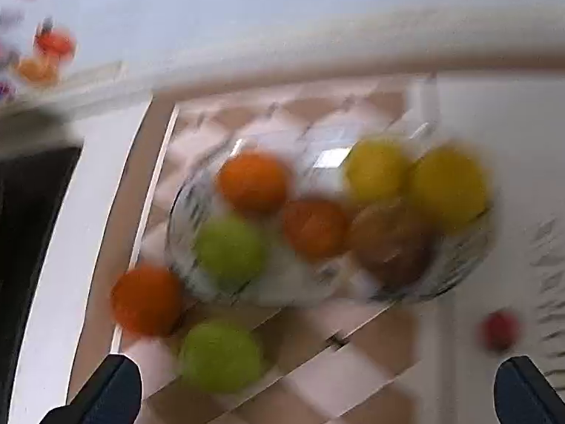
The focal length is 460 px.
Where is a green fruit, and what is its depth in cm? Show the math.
Location: (217, 356)
Opposite edges: (182, 342), (261, 374)
Span in the image = sqrt((261 - 182)^2 + (374 - 342)^2) = 85 px
Actual span ≈ 6.0 cm
Depth = focal length * actual span / span in the image = 460 * 6.0 / 85 = 32.5 cm
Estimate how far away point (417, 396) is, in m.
0.308
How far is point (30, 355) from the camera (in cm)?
39.5
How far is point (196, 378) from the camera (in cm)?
30.6
